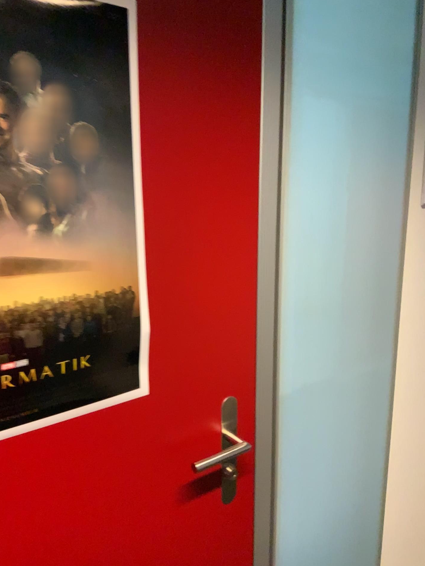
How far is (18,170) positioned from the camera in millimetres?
625

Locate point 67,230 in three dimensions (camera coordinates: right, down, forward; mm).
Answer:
(-208, -75, 682)

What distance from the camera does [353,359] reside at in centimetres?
123

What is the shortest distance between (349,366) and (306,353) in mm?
185

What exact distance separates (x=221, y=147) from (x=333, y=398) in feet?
2.28

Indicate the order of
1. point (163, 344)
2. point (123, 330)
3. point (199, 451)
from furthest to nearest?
point (199, 451)
point (163, 344)
point (123, 330)

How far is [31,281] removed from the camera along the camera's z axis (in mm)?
660

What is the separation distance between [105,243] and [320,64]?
602 millimetres

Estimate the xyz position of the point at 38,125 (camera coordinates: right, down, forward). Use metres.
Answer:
(-0.23, -0.21, 0.63)

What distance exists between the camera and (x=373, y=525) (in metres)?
1.43

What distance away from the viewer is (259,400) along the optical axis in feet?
3.32

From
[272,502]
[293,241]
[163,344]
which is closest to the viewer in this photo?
[163,344]

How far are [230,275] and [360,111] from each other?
0.52 meters

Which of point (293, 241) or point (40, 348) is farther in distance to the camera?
point (293, 241)

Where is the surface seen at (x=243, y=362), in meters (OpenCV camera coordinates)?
(0.06, 0.16, 0.97)

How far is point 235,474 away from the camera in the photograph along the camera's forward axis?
1002mm

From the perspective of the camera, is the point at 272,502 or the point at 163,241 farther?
the point at 272,502

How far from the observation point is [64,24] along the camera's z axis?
2.09 ft

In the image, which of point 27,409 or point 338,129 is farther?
point 338,129

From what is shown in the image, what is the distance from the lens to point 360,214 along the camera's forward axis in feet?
3.77

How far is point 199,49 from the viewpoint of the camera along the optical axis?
78 cm

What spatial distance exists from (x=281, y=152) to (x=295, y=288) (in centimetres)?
29

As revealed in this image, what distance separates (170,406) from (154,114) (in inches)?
20.0
